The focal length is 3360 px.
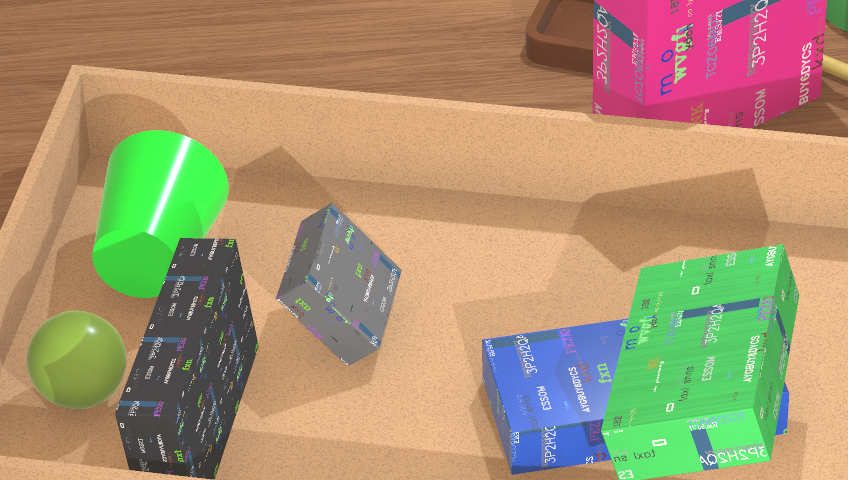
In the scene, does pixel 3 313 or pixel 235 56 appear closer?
pixel 3 313

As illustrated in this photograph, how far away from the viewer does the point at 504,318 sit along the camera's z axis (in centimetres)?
225.0

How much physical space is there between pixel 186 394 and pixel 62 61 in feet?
1.605

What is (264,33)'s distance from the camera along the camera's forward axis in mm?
2507

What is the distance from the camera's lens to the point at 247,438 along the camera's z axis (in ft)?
7.109

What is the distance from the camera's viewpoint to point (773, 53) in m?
2.374

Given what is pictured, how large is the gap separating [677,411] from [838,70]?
1.637 feet

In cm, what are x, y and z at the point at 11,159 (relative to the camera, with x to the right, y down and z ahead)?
(-29.4, -5.7, 239.8)

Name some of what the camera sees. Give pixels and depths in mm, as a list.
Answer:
- cup [154, 207]: 2232 mm

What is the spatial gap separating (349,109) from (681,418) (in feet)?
1.392

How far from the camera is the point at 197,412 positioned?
2.093m

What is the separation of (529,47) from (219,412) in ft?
1.512

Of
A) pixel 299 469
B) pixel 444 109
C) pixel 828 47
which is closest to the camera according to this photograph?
pixel 299 469

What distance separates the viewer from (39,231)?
2283 mm

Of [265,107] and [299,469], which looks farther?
[265,107]

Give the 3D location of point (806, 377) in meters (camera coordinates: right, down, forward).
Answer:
(0.250, 0.090, 2.199)

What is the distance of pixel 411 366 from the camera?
7.270ft

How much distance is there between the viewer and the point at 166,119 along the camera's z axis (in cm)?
236.3
